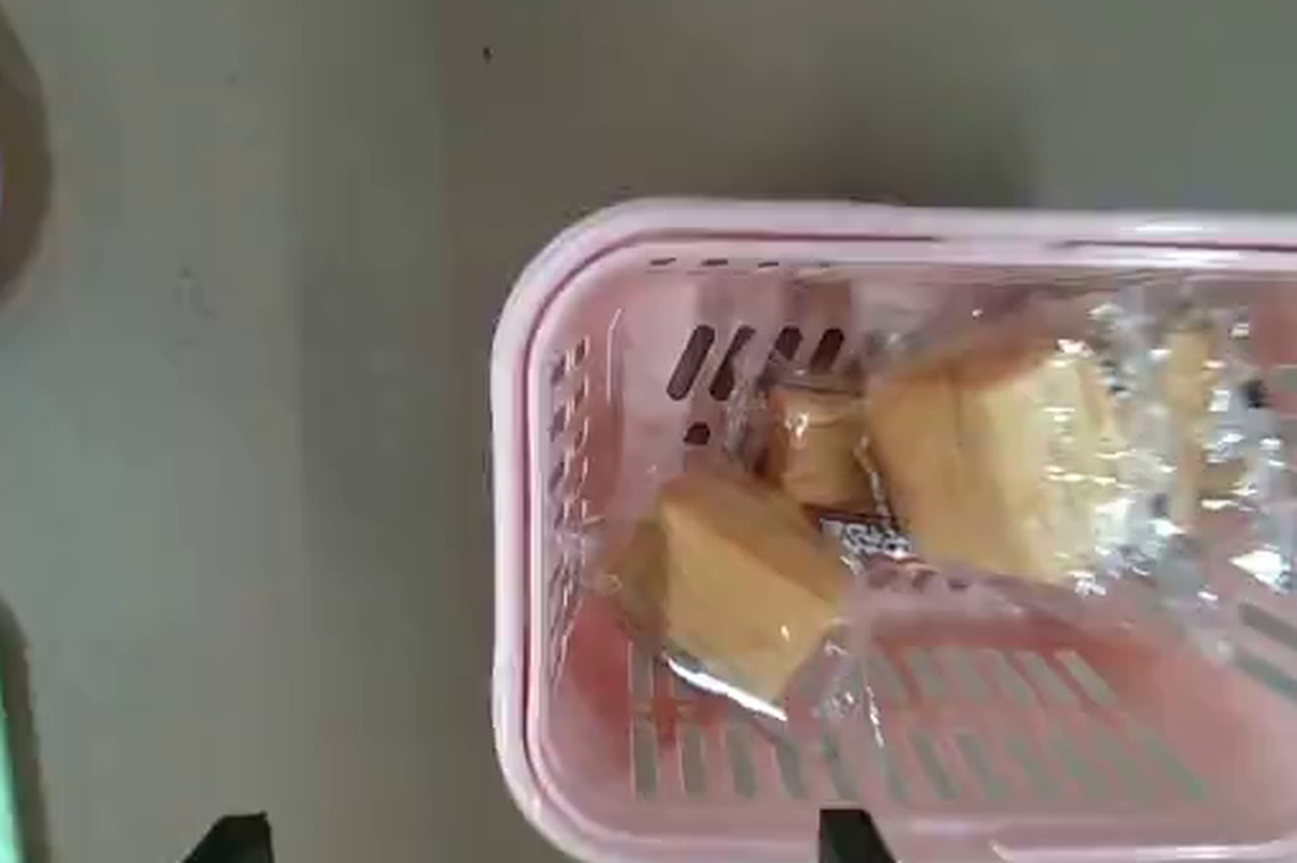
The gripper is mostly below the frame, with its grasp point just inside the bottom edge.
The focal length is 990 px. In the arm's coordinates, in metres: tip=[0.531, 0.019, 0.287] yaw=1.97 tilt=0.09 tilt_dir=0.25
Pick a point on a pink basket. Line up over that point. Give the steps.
Pink basket: pixel (1050, 754)
Going straight down, the gripper lands at: (598, 477)
Gap right in the picture ≈ 0.164 m
Gap up in the picture ≈ -0.088 m
Picture right, in the arm's axes = (cos(yaw), sin(yaw)) = (cos(1.97), sin(1.97)) = (-0.389, 0.921)
Picture up, in the arm's axes = (-sin(yaw), cos(yaw)) = (-0.921, -0.389)
Move = gap right × picture right + gap up × picture up = 0.164 × (-0.389, 0.921) + (-0.088) × (-0.921, -0.389) = (0.017, 0.185) m
New position = tip + move = (0.531, 0.019) + (0.017, 0.185) = (0.548, 0.204) m
Length of the move = √(0.017² + 0.185²) = 0.186 m
Lined up already (within 0.02 m)? 0.186 ≥ 0.02, so no
